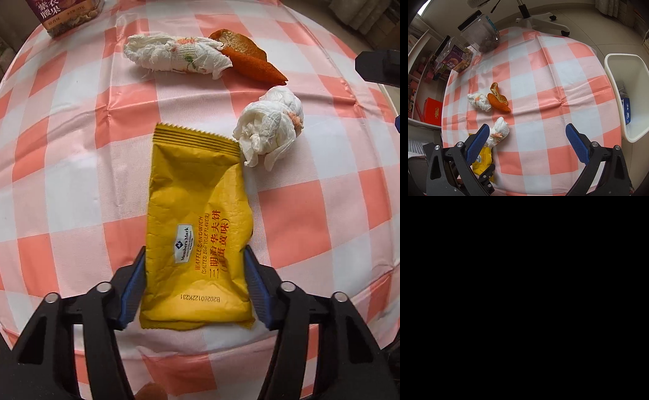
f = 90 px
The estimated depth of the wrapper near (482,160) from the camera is 16cm.
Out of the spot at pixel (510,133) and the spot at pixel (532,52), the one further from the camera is the spot at pixel (532,52).
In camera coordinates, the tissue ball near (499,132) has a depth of 17cm.
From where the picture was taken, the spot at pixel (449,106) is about 30cm away.
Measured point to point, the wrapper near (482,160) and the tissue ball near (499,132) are 10cm apart.
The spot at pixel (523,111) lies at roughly 19cm from the camera.
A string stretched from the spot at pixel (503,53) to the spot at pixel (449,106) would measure 31cm.
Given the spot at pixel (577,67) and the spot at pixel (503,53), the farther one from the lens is the spot at pixel (503,53).
